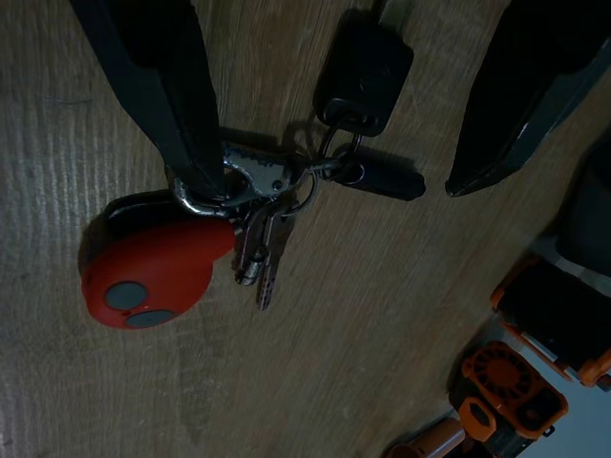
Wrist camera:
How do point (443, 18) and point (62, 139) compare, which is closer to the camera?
point (62, 139)
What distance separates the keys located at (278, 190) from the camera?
around 12.4 cm
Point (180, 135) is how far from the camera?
around 7.5 cm
